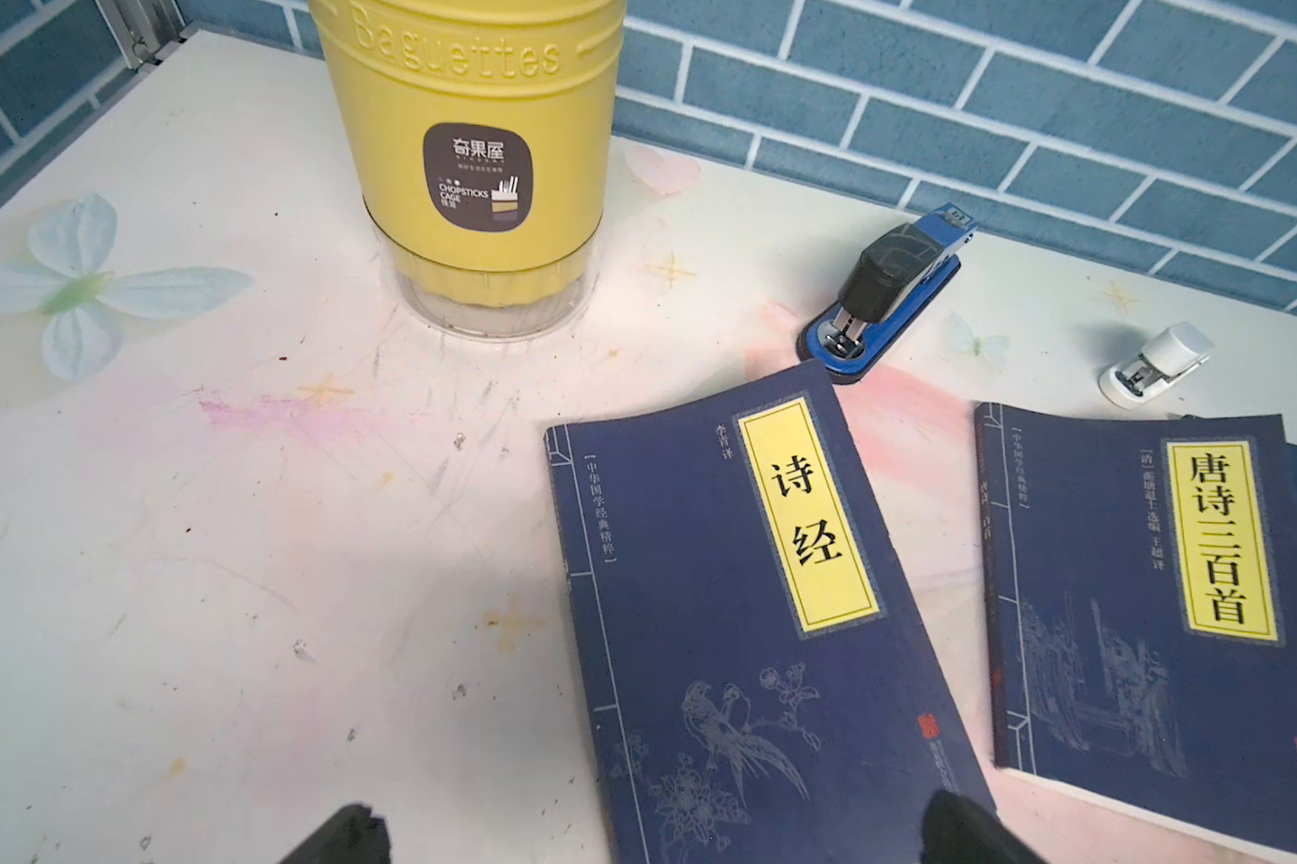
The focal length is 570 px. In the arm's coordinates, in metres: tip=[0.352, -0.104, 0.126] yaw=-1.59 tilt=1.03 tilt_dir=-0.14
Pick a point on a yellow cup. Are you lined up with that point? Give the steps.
Yellow cup: at (472, 41)
Going straight down, the gripper lands at: (586, 833)
Gap right in the picture: about -0.059 m
Gap up in the picture: about 0.193 m
Picture right, in the arm's axes = (cos(yaw), sin(yaw)) = (cos(-1.59), sin(-1.59)) = (-0.019, -1.000)
Picture up, in the arm's axes = (-sin(yaw), cos(yaw)) = (1.000, -0.019)
Move = gap right * picture right + gap up * picture up = -0.059 * (-0.019, -1.000) + 0.193 * (1.000, -0.019) = (0.194, 0.055) m
Target = tip + move = (0.352, -0.104) + (0.194, 0.055) = (0.546, -0.049) m
Distance to move = sqrt(0.194^2 + 0.055^2) = 0.202 m
Lined up (within 0.02 m)? 0.202 >= 0.02, so no
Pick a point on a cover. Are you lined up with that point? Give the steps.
Cover: at (781, 741)
Going straight down, the gripper lands at: (586, 833)
Gap right in the picture: about 0.068 m
Gap up in the picture: about 0.026 m
Picture right, in the arm's axes = (cos(yaw), sin(yaw)) = (cos(-1.59), sin(-1.59)) = (-0.019, -1.000)
Picture up, in the arm's axes = (-sin(yaw), cos(yaw)) = (1.000, -0.019)
Move = gap right * picture right + gap up * picture up = 0.068 * (-0.019, -1.000) + 0.026 * (1.000, -0.019) = (0.025, -0.068) m
Target = tip + move = (0.352, -0.104) + (0.025, -0.068) = (0.377, -0.172) m
Distance to move = sqrt(0.025^2 + (-0.068)^2) = 0.072 m
Lined up (within 0.02 m)? 0.072 >= 0.02, so no
